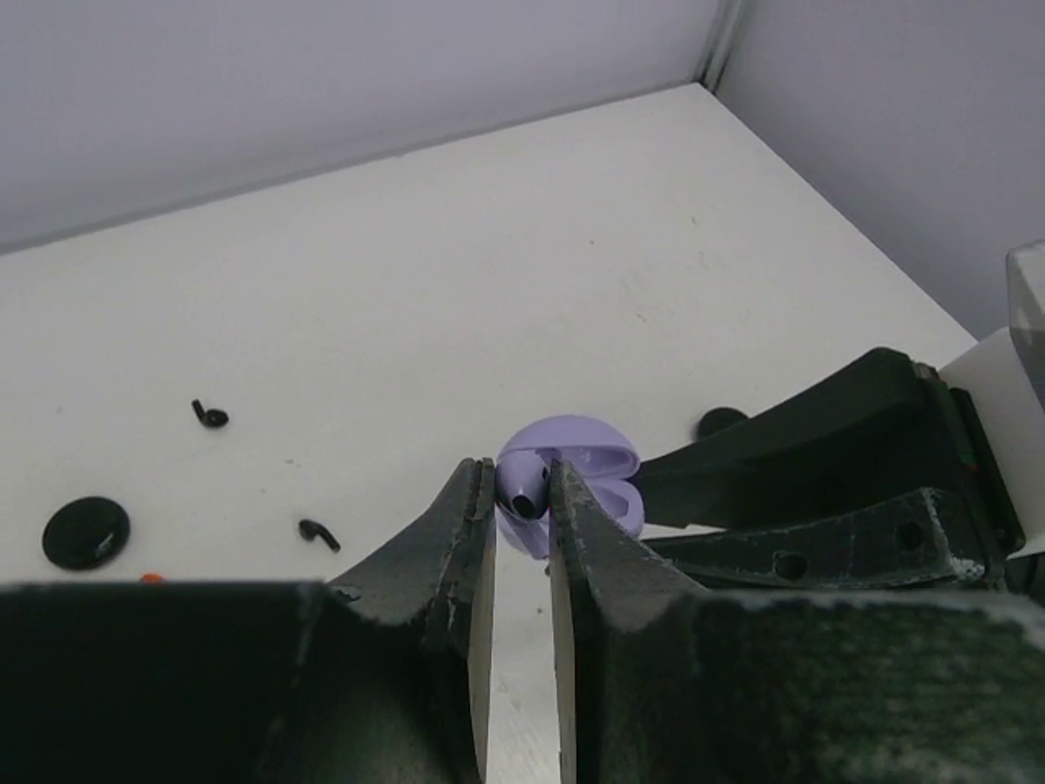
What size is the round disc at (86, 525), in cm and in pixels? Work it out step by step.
Actual span ≈ 4.7 cm
Edge pixels: (86, 497), (86, 569)
Span in the image = 569 − 497 = 72 px
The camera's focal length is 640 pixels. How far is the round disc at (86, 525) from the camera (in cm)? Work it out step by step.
Distance from the camera = focal length × actual span ÷ span in the image = 640 × 4.7 ÷ 72 = 41.8 cm
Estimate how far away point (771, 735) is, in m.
0.029
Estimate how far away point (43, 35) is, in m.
0.453
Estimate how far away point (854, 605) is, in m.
0.033
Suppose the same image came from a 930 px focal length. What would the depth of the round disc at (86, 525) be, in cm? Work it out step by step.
Distance from the camera = focal length × actual span ÷ span in the image = 930 × 4.7 ÷ 72 = 60.7 cm
